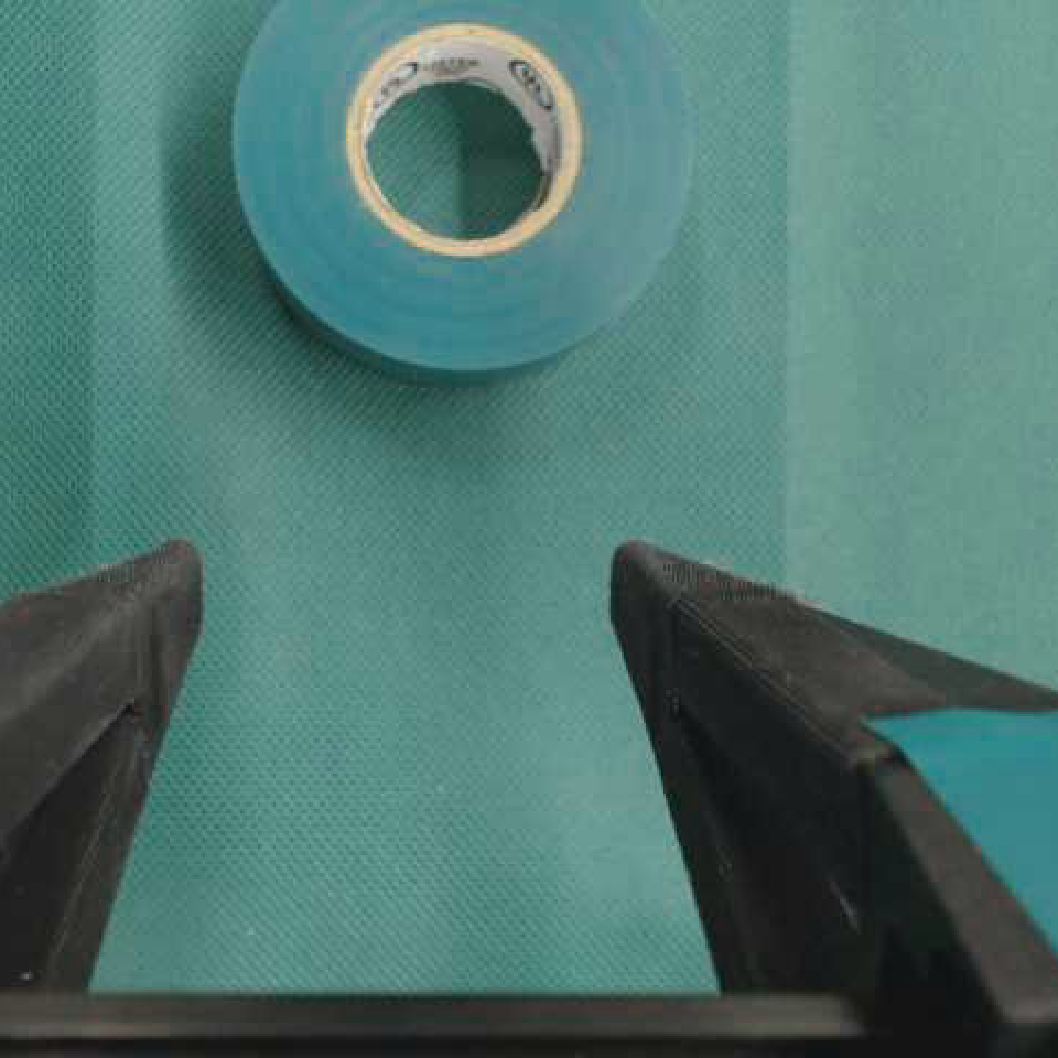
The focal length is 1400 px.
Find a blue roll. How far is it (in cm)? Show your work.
Position in the image: (428, 307)
Edges: (241, 190), (686, 190)
Size in pixels = 686 - 241 = 445 px
Physical size ~ 7.0 cm
Distance = focal length * physical size / size in pixels = 1400 * 7.0 / 445 = 22.0 cm
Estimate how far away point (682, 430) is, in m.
0.235
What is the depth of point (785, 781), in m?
0.112
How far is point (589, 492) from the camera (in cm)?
23.4
